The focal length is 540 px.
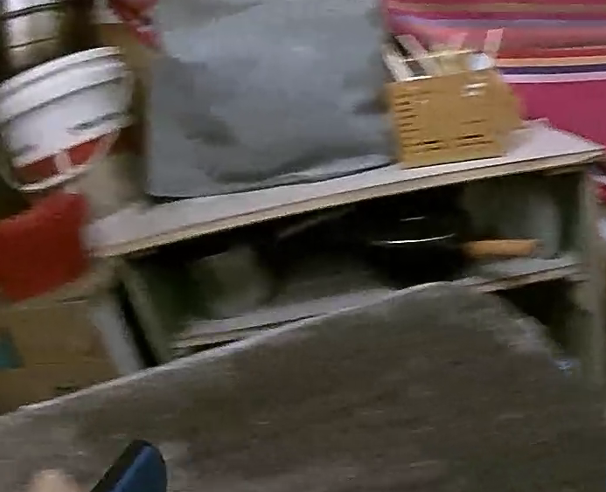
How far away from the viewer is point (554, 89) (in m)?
1.023

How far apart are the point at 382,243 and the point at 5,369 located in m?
0.637

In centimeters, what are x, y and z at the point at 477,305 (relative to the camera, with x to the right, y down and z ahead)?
(14.4, 4.9, 43.1)

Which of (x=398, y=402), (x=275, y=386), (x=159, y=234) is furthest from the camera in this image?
(x=159, y=234)

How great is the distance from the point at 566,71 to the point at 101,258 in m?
0.981

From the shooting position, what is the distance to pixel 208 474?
32.9 centimetres

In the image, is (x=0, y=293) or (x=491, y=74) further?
(x=0, y=293)

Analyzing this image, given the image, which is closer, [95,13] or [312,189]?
[312,189]

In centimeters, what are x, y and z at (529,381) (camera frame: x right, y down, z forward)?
(14.6, 8.7, 32.1)

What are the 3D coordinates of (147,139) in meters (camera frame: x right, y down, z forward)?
(-0.298, -0.204, 0.988)

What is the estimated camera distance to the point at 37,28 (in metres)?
0.892

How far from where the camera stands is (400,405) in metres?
0.342

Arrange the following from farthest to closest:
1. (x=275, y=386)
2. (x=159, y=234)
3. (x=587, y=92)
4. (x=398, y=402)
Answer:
(x=587, y=92) → (x=159, y=234) → (x=275, y=386) → (x=398, y=402)

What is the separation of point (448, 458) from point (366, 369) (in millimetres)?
120

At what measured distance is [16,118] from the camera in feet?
3.000

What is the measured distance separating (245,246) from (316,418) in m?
0.574

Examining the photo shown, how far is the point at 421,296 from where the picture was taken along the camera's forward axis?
470mm

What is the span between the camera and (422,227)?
823 millimetres

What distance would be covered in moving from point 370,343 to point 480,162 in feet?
1.336

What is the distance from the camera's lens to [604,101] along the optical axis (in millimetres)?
1021

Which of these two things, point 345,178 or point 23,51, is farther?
point 23,51

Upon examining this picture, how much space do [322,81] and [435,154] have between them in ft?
0.656

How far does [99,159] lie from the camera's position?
96.1 cm
